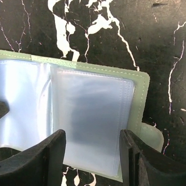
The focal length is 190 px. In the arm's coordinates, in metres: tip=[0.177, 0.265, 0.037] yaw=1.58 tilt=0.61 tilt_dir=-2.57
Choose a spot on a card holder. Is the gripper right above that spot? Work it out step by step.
Card holder: pixel (92, 104)
Where the gripper would land: (98, 125)
Gap right in the picture ≈ -0.006 m
Gap up in the picture ≈ 0.017 m
Picture right, in the arm's axes = (cos(yaw), sin(yaw)) = (cos(1.58), sin(1.58)) = (-0.009, 1.000)
Picture up, in the arm's axes = (-sin(yaw), cos(yaw)) = (-1.000, -0.009)
Move = gap right × picture right + gap up × picture up = -0.006 × (-0.009, 1.000) + 0.017 × (-1.000, -0.009) = (-0.017, -0.006) m
New position = tip + move = (0.177, 0.265) + (-0.017, -0.006) = (0.160, 0.259) m
Distance to move = √((-0.017)² + (-0.006)²) = 0.018 m
Lined up (within 0.02 m)? 0.018 < 0.02, so yes
